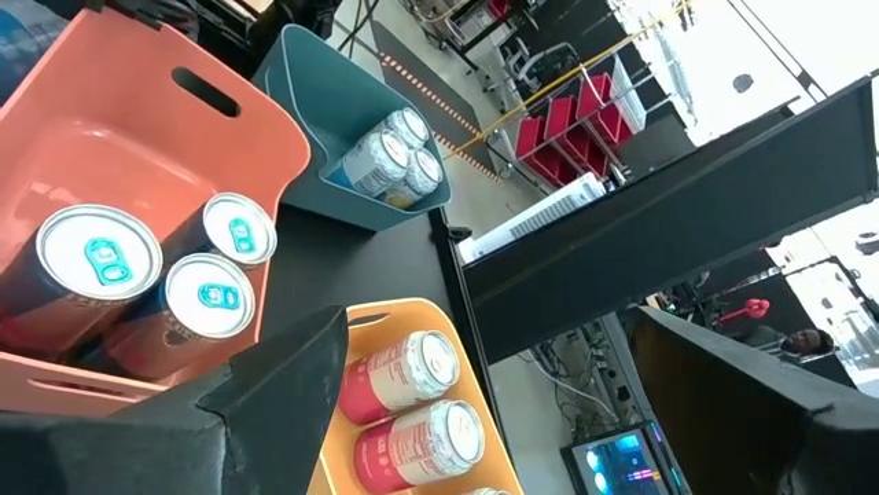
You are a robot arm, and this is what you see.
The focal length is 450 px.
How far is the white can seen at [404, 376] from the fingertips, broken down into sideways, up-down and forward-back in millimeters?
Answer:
47 mm to the left, 195 mm down and 245 mm forward to reach the white can seen at [404, 376].
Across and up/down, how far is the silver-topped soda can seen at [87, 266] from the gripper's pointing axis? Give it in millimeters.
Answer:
To line the gripper up with the silver-topped soda can seen at [87, 266] in its own frame, it should move 178 mm to the left and 25 mm down.
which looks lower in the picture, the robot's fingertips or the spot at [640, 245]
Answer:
In the picture, the robot's fingertips appear lower than the spot at [640, 245].
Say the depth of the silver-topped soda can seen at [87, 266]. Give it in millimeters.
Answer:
I'd say 208 mm.
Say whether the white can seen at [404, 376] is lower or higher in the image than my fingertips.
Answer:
The white can seen at [404, 376] is lower in the image.
